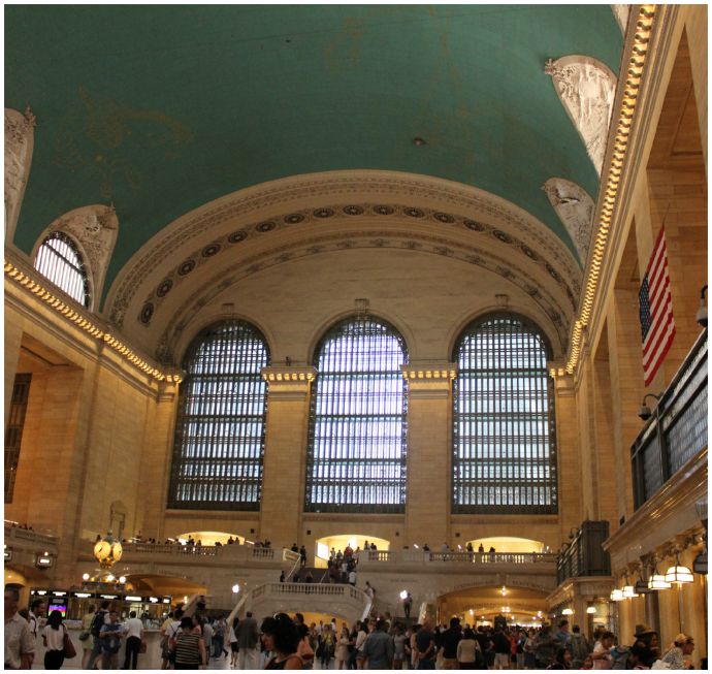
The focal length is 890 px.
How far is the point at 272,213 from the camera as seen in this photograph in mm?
31953

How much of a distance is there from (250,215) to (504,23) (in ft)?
47.8

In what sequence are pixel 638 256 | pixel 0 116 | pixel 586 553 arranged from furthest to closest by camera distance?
pixel 586 553 → pixel 638 256 → pixel 0 116

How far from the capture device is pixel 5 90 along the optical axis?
20625mm

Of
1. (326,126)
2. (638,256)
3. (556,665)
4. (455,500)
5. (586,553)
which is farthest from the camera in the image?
(455,500)

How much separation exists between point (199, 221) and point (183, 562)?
1146 centimetres

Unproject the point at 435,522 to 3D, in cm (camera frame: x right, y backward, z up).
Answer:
(284, -3150, -659)

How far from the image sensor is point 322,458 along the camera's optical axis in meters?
33.5

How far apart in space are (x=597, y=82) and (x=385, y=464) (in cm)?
1849

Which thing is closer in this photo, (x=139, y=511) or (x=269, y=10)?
(x=269, y=10)

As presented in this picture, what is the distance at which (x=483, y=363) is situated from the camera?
110 feet

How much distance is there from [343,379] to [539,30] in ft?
60.2

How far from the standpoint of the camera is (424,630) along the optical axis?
39.7 feet

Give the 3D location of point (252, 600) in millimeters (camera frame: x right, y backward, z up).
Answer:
(-2897, -24781, -7350)

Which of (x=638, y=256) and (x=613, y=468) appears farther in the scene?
(x=613, y=468)

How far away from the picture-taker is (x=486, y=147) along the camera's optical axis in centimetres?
2520

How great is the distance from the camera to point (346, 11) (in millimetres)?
20578

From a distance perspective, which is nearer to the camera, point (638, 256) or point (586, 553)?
point (638, 256)

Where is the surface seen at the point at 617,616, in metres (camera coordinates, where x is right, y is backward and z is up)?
(5.08, -17.22, -5.43)

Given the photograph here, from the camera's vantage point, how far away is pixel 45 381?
1168 inches

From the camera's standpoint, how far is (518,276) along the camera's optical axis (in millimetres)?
33500

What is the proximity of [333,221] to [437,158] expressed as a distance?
284 inches

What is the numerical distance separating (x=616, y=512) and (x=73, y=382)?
17912 mm
